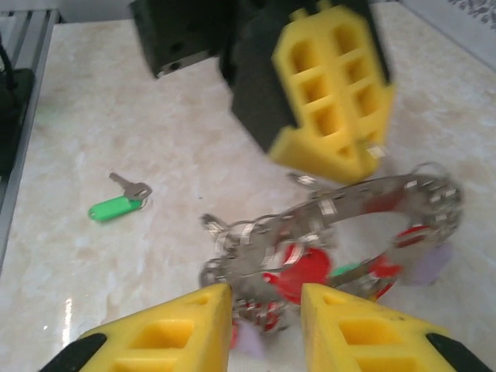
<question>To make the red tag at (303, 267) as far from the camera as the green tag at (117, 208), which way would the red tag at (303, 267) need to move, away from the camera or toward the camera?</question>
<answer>Away from the camera</answer>
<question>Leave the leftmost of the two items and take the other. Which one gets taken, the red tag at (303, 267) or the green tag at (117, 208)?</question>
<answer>The red tag</answer>
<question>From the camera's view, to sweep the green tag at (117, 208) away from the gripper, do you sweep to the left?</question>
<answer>Yes</answer>
